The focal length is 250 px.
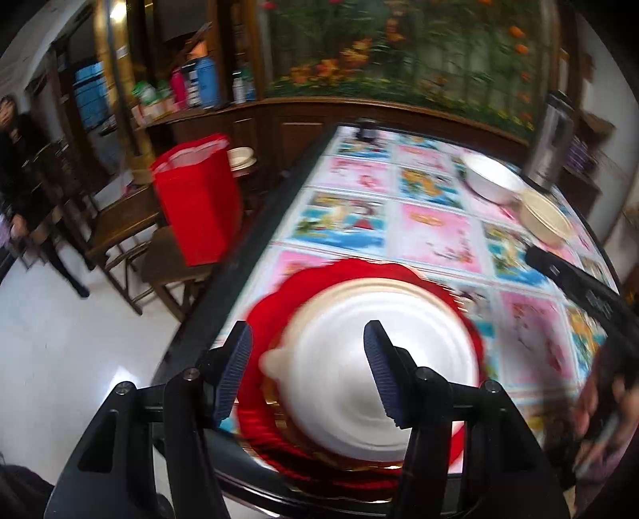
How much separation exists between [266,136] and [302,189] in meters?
1.213

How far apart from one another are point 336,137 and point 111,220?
3.541 ft

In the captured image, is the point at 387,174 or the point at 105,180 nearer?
the point at 387,174

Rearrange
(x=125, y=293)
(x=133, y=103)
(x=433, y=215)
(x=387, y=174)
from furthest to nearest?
(x=133, y=103)
(x=125, y=293)
(x=387, y=174)
(x=433, y=215)

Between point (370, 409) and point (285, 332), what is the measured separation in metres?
0.084

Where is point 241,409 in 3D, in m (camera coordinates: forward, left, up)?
(0.141, 0.044, -0.100)

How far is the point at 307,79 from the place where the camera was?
3.691 feet

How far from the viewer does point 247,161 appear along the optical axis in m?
0.972

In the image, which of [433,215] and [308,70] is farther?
[308,70]

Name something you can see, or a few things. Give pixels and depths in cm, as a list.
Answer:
- red scalloped plate [271,304]: 20.1 cm
- red bag [195,200]: 52.5 cm
- white plate [359,359]: 17.2 cm

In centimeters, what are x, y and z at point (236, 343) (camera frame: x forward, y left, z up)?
(9.6, 3.0, -3.4)

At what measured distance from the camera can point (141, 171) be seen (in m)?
1.715

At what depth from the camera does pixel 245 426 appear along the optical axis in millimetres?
133

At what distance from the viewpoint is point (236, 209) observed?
2.223 ft

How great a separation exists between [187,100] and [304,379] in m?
1.968

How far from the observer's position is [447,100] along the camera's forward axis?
3.246 feet

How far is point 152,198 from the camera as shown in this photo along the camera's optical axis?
0.969m

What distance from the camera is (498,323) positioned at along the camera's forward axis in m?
0.213
